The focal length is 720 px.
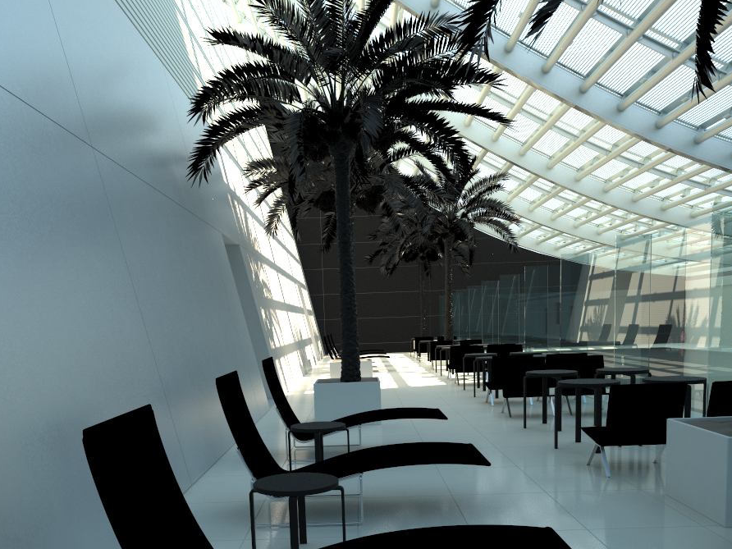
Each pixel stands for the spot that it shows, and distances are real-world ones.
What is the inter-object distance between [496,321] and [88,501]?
60.7 ft

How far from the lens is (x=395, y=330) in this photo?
1408 inches

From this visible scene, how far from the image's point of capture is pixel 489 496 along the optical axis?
5.95 metres

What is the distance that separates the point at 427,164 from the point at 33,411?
2641cm

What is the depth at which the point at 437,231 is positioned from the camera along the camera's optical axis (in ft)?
80.6

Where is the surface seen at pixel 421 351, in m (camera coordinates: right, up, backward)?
(2.14, -2.96, -27.64)

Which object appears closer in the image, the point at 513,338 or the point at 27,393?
the point at 27,393

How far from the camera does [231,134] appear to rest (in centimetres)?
1203

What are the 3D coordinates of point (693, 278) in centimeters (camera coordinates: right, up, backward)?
(414, -7, -934)

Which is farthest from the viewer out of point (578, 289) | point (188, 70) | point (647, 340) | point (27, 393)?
point (188, 70)

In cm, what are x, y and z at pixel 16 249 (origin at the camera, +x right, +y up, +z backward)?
(-220, 15, -457)

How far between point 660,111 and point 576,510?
14161 mm

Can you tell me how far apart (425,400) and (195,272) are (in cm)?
559

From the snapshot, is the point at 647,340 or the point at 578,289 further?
the point at 578,289

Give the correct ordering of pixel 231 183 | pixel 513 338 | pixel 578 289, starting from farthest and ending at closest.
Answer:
pixel 513 338, pixel 231 183, pixel 578 289

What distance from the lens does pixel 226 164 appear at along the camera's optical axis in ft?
54.6

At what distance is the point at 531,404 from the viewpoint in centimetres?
1237

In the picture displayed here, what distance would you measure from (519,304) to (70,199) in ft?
48.6

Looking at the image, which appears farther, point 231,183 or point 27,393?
point 231,183

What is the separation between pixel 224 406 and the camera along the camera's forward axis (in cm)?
522

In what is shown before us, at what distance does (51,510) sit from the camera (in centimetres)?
386

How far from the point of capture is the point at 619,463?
283 inches

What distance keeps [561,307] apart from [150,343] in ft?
28.8
